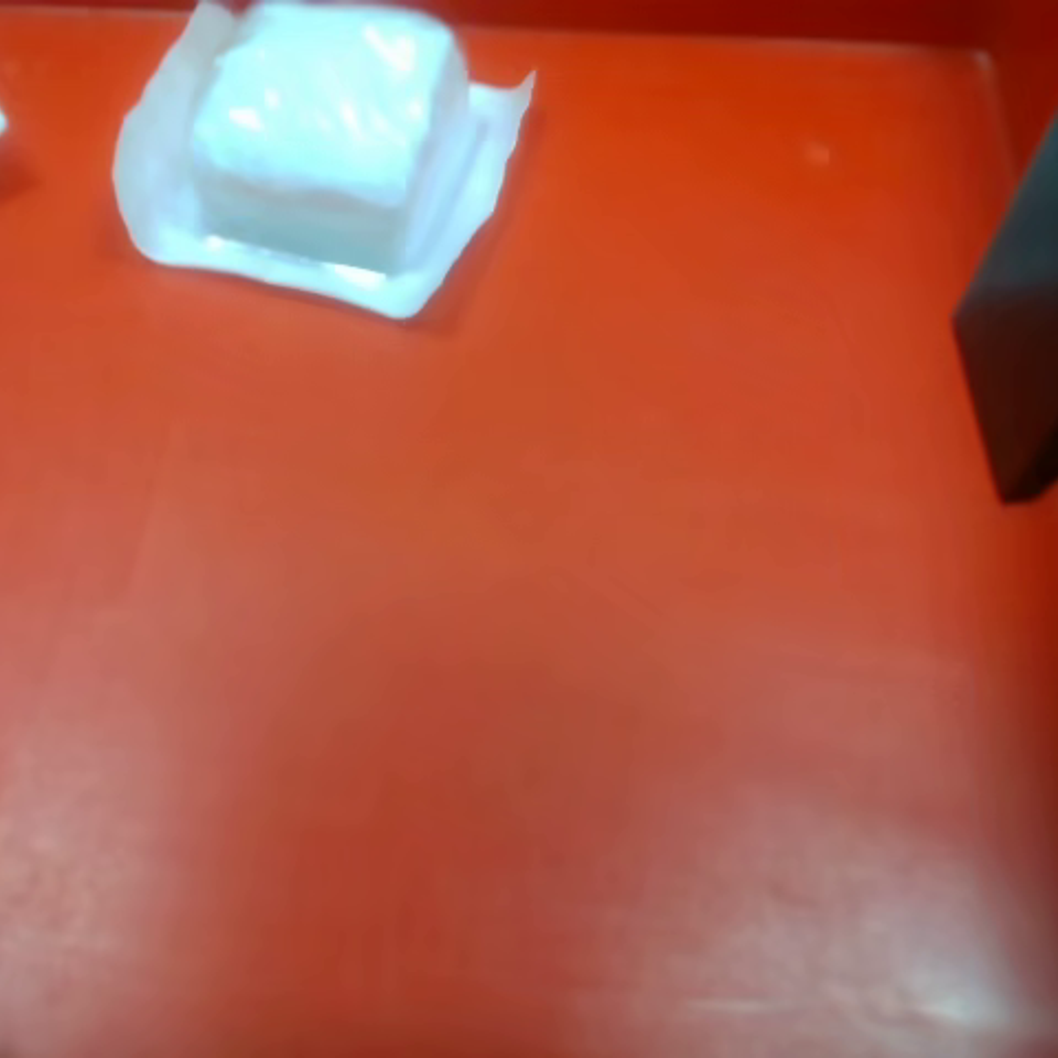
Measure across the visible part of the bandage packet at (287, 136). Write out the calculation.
Actual size ≈ 7.8 cm
Endpoints: (138, 102), (501, 186)
Size in the image = √((501 - 138)² + (186 - 102)²) = 373 px
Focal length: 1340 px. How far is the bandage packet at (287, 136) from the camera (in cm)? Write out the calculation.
Depth = focal length × actual size / size in the image = 1340 × 7.8 / 373 = 28.0 cm
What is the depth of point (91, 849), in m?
0.216
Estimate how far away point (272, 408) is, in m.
0.262
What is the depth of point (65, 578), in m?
0.242
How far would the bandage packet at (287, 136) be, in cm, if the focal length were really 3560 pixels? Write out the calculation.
Depth = focal length × actual size / size in the image = 3560 × 7.8 / 373 = 74.4 cm
